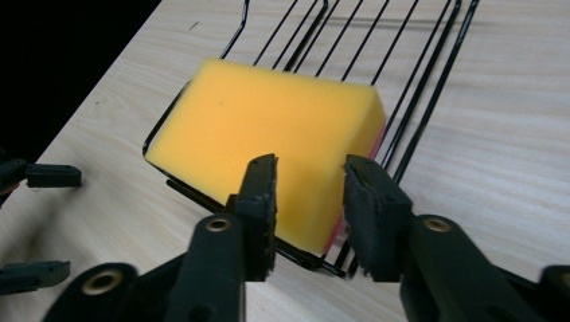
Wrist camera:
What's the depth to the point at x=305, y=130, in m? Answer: 0.131 meters.
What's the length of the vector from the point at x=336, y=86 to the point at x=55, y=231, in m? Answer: 0.299 meters.
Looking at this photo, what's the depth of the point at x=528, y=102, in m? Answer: 0.154 meters.
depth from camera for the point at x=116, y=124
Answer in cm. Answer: 31.4 centimeters.
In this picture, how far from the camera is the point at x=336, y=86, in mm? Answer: 133 millimeters.
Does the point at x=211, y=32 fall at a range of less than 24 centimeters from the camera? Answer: No.
